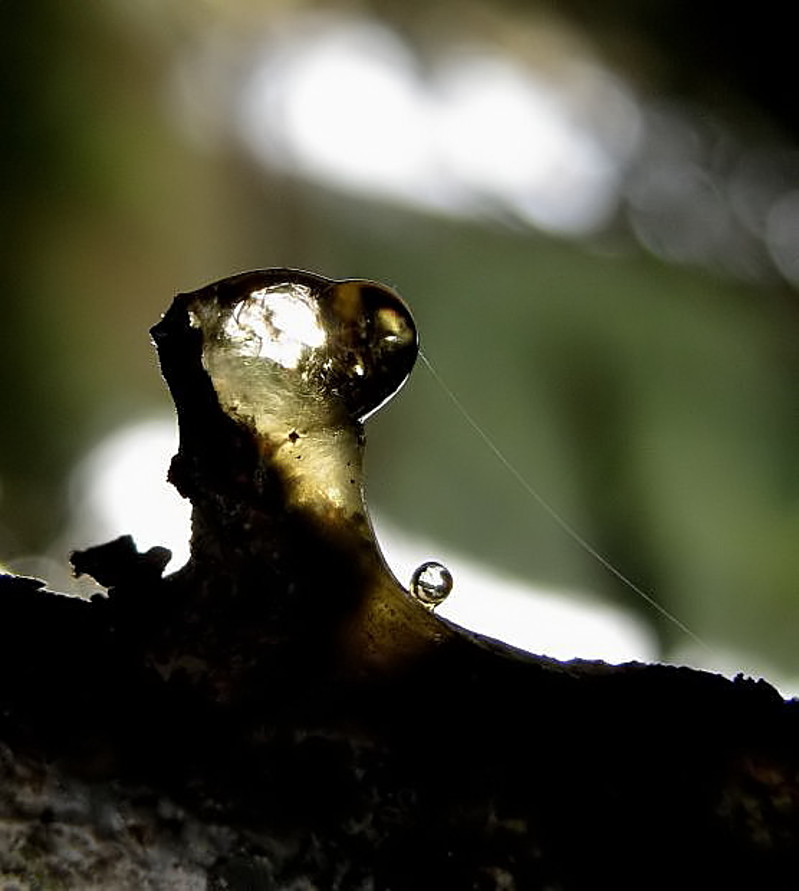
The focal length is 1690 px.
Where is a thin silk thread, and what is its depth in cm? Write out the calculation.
Location: (552, 510)
Opposite edges: (420, 349), (710, 651)
Size in pixels = √((710 - 420)² + (651 - 349)²) = 419 px
Real size ≈ 2.4 cm
Distance from the camera = focal length × real size / size in pixels = 1690 × 2.4 / 419 = 9.7 cm
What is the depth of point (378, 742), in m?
0.045
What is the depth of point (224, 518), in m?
0.046
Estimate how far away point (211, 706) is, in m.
0.045
